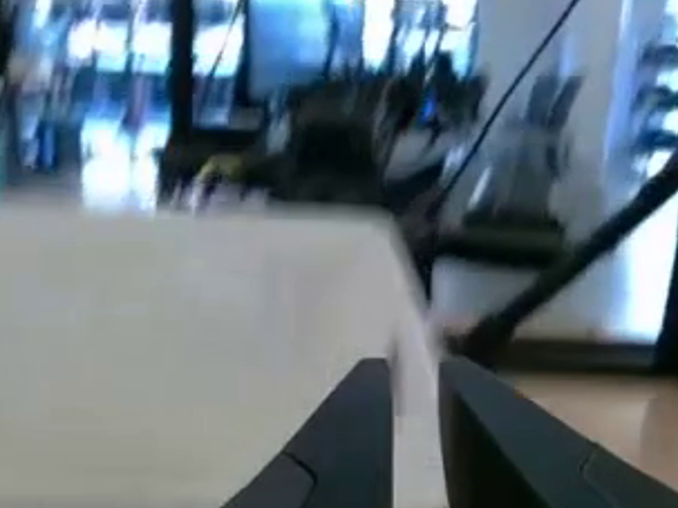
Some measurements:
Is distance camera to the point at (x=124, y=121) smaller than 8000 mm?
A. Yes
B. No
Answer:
A
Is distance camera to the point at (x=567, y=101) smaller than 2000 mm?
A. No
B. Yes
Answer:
A
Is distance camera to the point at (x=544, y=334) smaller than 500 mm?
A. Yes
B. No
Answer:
B
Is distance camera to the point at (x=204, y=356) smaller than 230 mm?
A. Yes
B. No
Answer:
B
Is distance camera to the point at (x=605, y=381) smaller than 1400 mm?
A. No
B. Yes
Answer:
B
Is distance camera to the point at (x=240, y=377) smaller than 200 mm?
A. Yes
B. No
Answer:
B
